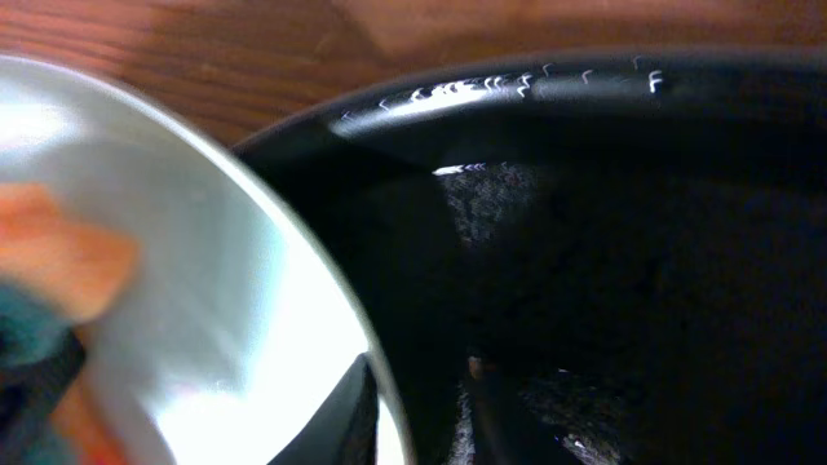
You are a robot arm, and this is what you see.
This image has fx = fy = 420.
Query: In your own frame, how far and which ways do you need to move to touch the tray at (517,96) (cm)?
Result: right 2, up 6 and forward 1
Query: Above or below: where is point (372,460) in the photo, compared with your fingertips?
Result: below
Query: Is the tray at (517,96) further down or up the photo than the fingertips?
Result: up
